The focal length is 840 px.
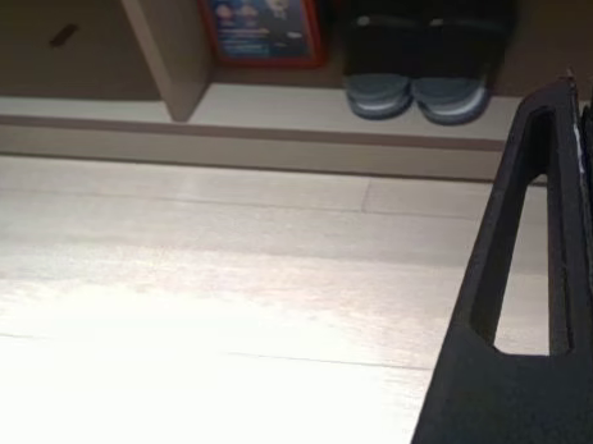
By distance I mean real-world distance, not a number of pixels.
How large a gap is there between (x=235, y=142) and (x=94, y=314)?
0.24m

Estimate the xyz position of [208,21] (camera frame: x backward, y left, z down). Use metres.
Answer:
(-1.035, 0.101, -0.243)

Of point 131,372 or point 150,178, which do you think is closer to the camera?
point 131,372

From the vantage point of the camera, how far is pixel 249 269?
3.190ft

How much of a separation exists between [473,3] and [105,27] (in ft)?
1.62

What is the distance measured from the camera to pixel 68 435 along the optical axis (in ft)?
2.91

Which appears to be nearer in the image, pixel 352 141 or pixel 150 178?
pixel 352 141

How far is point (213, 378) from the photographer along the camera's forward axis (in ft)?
2.93

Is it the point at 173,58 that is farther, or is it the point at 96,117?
the point at 96,117

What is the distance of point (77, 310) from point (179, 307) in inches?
4.35

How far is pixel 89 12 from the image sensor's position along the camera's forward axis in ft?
4.01

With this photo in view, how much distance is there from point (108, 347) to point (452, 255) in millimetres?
369

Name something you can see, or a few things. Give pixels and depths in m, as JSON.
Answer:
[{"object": "sandals", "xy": [429, 44], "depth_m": 0.997}]

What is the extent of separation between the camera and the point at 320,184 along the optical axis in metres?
1.03

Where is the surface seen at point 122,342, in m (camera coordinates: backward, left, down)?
(-0.946, 0.171, 0.121)

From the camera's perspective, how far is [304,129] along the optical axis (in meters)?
1.00

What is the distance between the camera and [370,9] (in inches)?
41.33

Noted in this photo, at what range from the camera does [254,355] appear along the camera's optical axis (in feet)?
2.95
